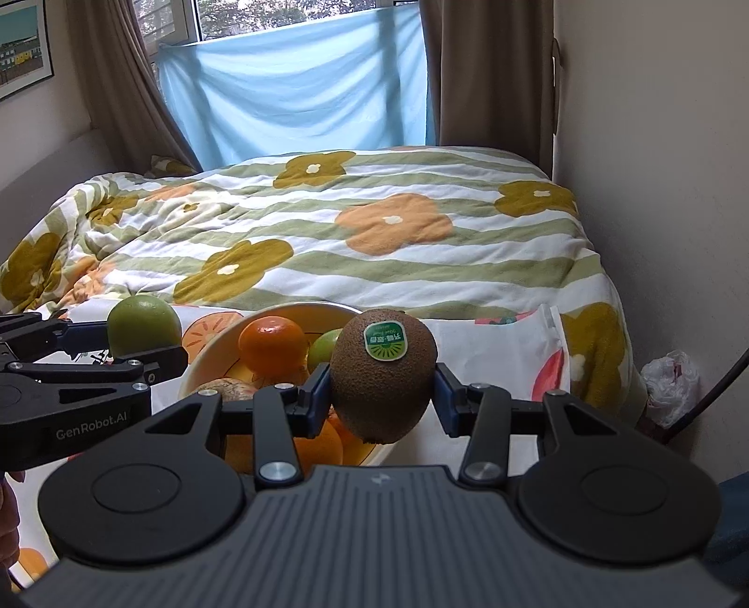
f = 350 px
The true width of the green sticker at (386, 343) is 1.5 cm.
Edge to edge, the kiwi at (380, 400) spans 3.8 cm.
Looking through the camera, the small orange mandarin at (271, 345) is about 27.8 cm away.
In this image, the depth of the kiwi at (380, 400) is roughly 11.7 cm.
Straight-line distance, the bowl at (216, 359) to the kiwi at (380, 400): 24.3 cm.
